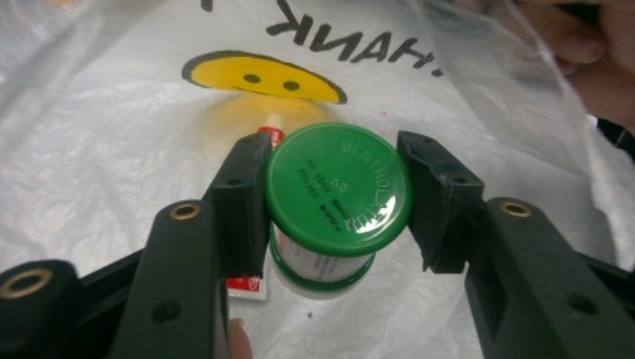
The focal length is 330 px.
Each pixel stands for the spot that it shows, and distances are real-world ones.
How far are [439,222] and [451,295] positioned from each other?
0.465 ft

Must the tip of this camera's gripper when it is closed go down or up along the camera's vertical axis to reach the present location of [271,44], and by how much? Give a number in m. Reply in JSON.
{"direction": "up", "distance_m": 0.075}

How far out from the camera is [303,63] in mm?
209

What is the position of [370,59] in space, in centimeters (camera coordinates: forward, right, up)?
(20.4, 3.3, 7.6)

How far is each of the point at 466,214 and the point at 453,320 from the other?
0.454 ft

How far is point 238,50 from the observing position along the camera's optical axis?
0.646 feet

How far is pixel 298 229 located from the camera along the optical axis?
7.0cm

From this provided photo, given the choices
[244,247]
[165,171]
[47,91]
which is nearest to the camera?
[244,247]

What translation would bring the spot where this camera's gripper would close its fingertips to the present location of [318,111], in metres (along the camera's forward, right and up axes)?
(0.164, -0.004, 0.053)

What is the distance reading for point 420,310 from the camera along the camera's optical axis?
179 millimetres

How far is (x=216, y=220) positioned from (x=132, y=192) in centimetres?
16.5

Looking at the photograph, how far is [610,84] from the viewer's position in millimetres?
151

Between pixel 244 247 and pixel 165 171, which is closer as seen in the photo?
pixel 244 247

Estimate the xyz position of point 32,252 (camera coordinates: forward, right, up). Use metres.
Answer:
(0.169, -0.149, -0.038)

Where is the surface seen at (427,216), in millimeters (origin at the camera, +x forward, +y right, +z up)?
(73, 25, -8)

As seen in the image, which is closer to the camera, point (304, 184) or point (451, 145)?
point (304, 184)

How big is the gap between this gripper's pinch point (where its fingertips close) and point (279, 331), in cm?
10.0

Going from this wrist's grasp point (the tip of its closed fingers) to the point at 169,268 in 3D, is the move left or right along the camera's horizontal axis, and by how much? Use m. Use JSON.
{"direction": "left", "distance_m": 0.028}

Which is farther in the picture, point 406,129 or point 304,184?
point 406,129

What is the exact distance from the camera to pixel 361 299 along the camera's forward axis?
0.178 metres

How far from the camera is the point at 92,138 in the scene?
219 millimetres

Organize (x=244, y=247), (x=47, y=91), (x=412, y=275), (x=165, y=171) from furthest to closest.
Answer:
(x=47, y=91) → (x=165, y=171) → (x=412, y=275) → (x=244, y=247)

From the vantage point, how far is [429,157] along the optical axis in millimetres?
75

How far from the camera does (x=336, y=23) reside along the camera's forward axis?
17.1 cm

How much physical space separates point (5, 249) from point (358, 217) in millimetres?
198

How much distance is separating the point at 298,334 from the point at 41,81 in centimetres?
26.2

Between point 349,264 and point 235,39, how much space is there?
16.0 centimetres
